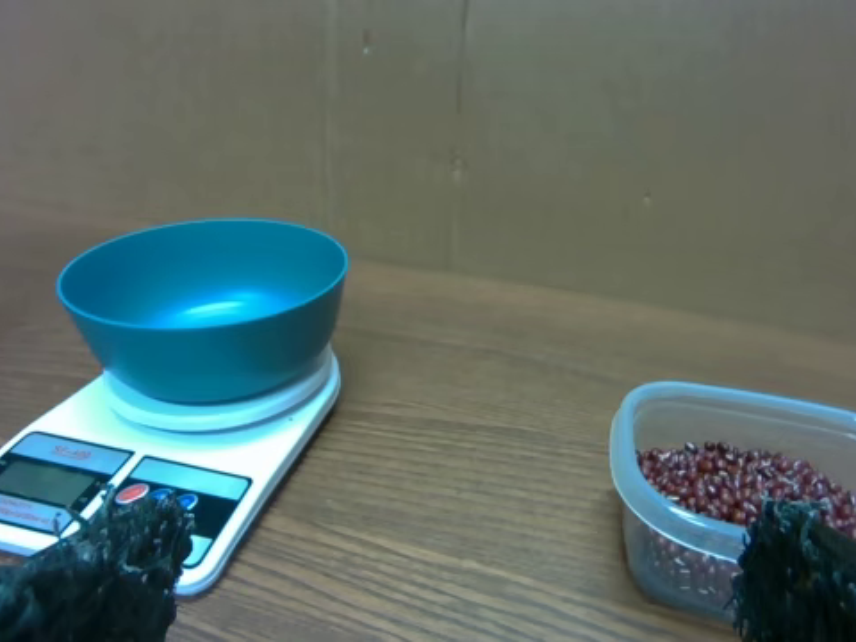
Question: Which side would I find the white scale at 209,455 on relative to my fingers, left or right? Answer in a sentence.
Answer: In this image, the white scale at 209,455 sits on the gripper's left.

Question: Going 20 cm along the direction the fingers point: short of the blue bowl at 200,300 still? (Y/N)
Answer: Y

Question: Is the blue bowl at 200,300 leftwards compared to the claw? (Y/N)
Answer: Y

Question: How far does the TCP still need to travel forward to reach the level of the white scale at 209,455? Answer in a sentence.
Answer: Measured along the approach axis, the fingertips are short of the white scale at 209,455 by 19.2 cm.

